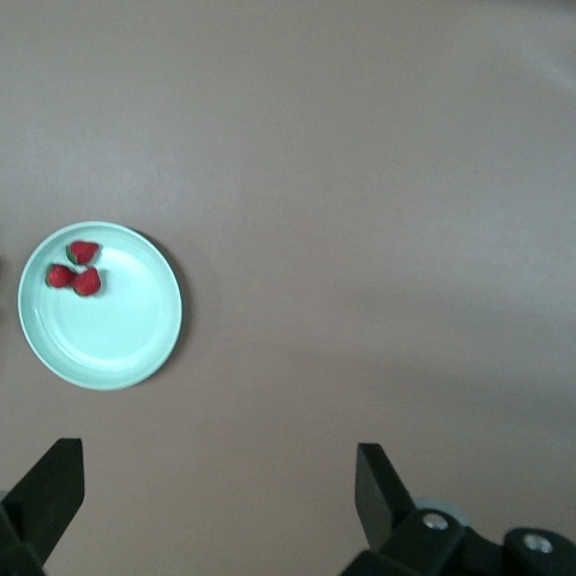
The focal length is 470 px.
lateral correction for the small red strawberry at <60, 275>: 21.0 cm left
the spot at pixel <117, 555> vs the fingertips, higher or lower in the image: lower
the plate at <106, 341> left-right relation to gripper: left
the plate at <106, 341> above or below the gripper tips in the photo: above
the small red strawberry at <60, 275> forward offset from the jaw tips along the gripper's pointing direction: 38.1 cm
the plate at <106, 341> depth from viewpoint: 56.9 cm
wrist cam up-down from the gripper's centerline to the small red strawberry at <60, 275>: 5.0 cm up
